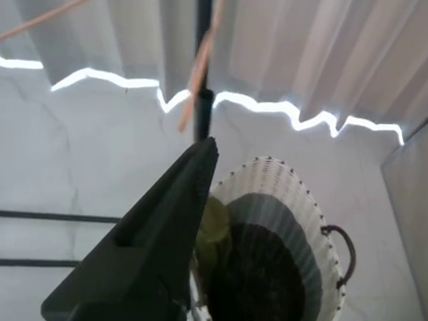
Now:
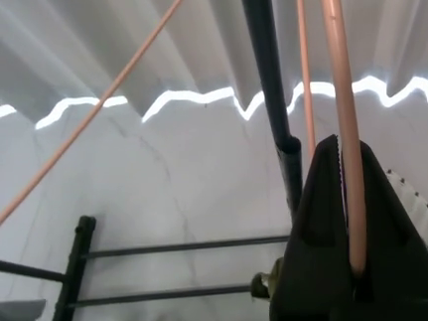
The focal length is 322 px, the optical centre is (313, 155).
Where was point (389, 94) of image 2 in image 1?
[300, 120]
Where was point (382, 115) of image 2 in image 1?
[292, 136]
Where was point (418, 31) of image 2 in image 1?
[330, 71]
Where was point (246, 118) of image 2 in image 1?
[166, 111]
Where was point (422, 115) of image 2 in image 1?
[324, 144]
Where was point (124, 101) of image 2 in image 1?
[38, 67]
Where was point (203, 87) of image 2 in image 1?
[129, 73]
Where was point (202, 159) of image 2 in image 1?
[110, 138]
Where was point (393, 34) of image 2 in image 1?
[311, 69]
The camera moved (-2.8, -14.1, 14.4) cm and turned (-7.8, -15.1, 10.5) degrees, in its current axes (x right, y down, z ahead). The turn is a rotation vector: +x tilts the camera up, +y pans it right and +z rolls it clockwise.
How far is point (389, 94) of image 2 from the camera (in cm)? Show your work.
Same point in image 1: (300, 120)
Lens distortion: small
Without the rotation = (300, 120) rotated by (7.8, 15.1, -10.5) degrees = (376, 69)
Disparity in y = 69 - 94 = -25 px
Pixels from centre = 69 - 155 = -86 px
Depth = (focal length × move down - pixels from centre × move ahead) / disparity = (322 × (-14.1) - (-86) × 14.4) / (-25) = (-4540.2 - (-1238.4)) / (-25) = -3301.8 / (-25) = 132.1 cm
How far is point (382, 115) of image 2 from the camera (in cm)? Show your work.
Same point in image 1: (292, 136)
Lens distortion: small
Without the rotation = (292, 136) rotated by (7.8, 15.1, -10.5) degrees = (370, 87)
Disparity in y = 87 - 115 = -28 px
Pixels from centre = 87 - 155 = -68 px
Depth = (focal length × move down - pixels from centre × move ahead) / disparity = (322 × (-14.1) - (-68) × 14.4) / (-28) = (-4540.2 - (-979.2)) / (-28) = -3561 / (-28) = 127.2 cm
